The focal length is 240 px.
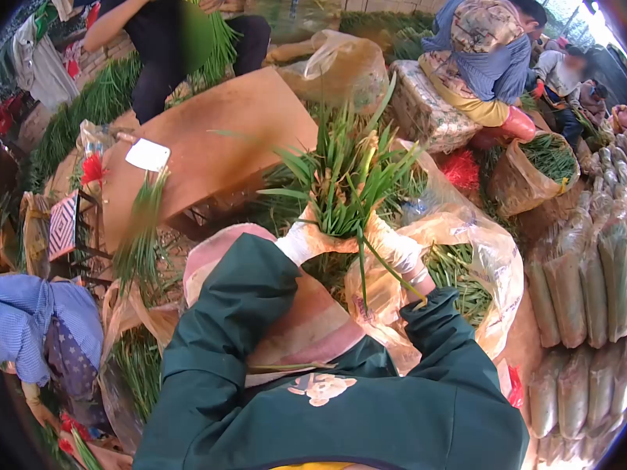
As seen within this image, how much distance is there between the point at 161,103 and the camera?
70.6cm

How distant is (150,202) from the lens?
494 millimetres

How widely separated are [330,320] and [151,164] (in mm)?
621

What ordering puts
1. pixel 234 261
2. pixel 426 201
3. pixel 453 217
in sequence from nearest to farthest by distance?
1. pixel 234 261
2. pixel 453 217
3. pixel 426 201

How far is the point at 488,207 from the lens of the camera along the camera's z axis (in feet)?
3.175

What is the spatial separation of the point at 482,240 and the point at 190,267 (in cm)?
63.8

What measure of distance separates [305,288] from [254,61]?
948 mm

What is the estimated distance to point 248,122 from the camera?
23.07 inches

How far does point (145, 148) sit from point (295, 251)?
0.580 meters

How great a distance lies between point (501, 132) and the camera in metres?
0.809

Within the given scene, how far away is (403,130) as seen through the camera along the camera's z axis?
1.084 meters

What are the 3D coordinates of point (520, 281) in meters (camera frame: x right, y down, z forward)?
(0.563, 0.126, 0.462)

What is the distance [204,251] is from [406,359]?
593 millimetres

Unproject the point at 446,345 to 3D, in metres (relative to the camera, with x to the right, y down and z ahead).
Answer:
(0.216, 0.178, 0.317)

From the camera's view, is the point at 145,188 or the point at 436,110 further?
the point at 436,110

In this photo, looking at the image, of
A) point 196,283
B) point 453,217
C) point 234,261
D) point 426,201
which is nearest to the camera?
point 234,261

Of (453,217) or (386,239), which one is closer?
(386,239)

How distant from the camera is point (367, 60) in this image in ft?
2.526

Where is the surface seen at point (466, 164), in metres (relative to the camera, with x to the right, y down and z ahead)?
(0.770, -0.353, 0.992)

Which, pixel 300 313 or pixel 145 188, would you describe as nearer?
pixel 300 313

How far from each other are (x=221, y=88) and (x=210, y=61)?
0.520 ft

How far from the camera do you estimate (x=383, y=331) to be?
55.1 cm

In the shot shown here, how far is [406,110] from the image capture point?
977 millimetres
